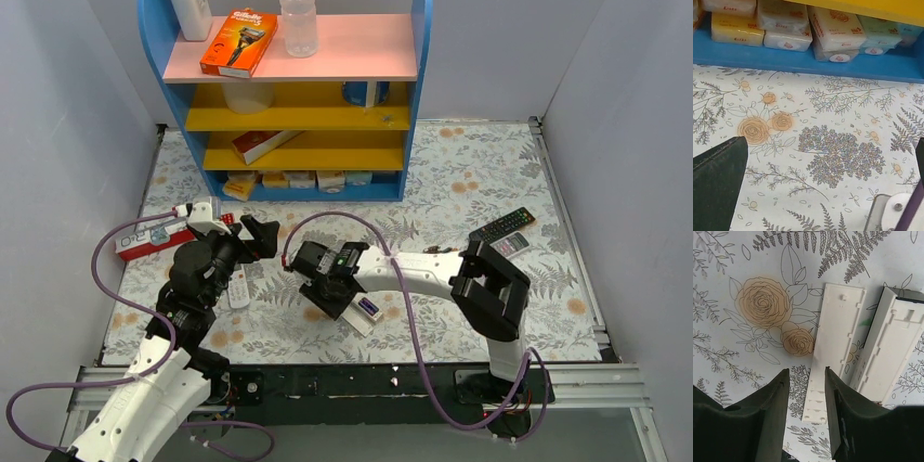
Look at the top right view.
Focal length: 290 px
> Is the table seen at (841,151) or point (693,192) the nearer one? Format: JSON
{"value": "point (693,192)"}
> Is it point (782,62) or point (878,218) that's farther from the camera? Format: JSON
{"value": "point (782,62)"}
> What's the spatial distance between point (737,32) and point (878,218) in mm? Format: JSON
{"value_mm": 310}
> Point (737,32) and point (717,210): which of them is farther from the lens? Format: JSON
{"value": "point (737,32)"}
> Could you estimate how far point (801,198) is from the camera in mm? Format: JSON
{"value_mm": 359}
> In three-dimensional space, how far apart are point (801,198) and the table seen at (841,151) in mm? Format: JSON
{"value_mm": 88}
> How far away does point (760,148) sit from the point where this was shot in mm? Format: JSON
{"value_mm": 374}
